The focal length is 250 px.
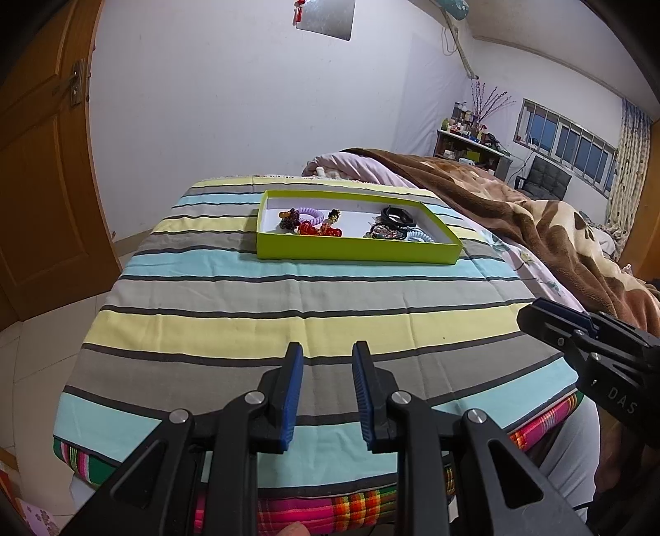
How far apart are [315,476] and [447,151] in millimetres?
2753

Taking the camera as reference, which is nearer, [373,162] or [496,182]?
[373,162]

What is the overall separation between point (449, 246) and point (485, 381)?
7.49 inches

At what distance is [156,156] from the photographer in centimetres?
92.4

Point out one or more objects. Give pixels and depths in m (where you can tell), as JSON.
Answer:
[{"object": "pale blue coil tie", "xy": [420, 237]}, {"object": "lime green tray", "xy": [354, 249], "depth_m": 0.298}, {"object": "black band", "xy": [395, 215]}, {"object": "purple coil hair tie", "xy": [310, 212]}, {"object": "brown blanket", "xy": [536, 230], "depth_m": 0.582}]

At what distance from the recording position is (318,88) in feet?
3.889

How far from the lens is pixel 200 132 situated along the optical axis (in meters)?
0.997

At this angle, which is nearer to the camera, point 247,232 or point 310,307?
point 310,307

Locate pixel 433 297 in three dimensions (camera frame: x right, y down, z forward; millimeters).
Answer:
(124, 16, 276)

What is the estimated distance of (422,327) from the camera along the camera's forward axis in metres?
0.237

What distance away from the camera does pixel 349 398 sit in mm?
173

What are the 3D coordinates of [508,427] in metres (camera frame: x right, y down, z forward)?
(0.153, 0.120, 0.145)

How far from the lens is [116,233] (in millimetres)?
994

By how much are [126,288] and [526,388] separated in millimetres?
439

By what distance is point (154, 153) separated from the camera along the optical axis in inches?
35.83

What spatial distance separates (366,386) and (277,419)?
34 millimetres

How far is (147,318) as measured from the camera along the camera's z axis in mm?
198

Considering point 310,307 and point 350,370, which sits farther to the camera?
point 310,307
